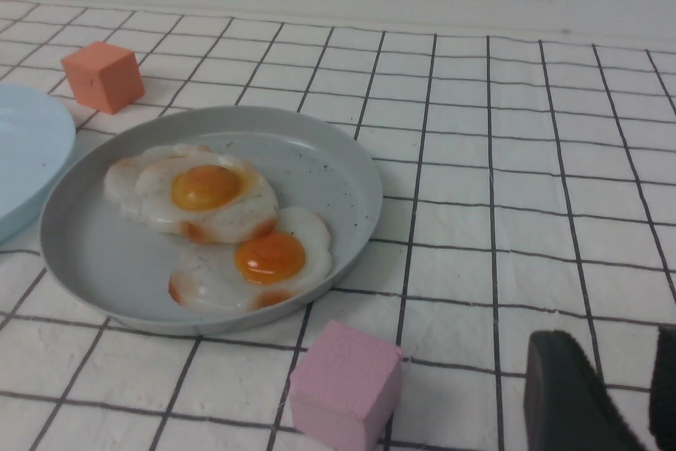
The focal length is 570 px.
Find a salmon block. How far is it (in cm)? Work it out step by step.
Pixel: (100, 66)
Endpoints: (92, 44), (118, 110)
Span in pixels = √((118 − 92)² + (110 − 44)²) = 71 px
Physical span ≈ 5.1 cm
Depth = focal length × physical span ÷ span in pixels = 570 × 5.1 ÷ 71 = 40.9 cm
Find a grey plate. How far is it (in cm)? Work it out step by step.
Pixel: (111, 260)
Endpoints: (40, 247), (382, 194)
Span in pixels = √((382 − 40)² + (247 − 194)²) = 346 px
Physical span ≈ 18.6 cm
Depth = focal length × physical span ÷ span in pixels = 570 × 18.6 ÷ 346 = 30.6 cm
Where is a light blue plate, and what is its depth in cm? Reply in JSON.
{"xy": [22, 119], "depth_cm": 40.3}
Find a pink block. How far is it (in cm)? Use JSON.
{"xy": [345, 392], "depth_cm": 21.9}
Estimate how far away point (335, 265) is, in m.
0.310
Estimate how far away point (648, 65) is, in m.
0.498
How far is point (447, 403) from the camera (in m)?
0.254
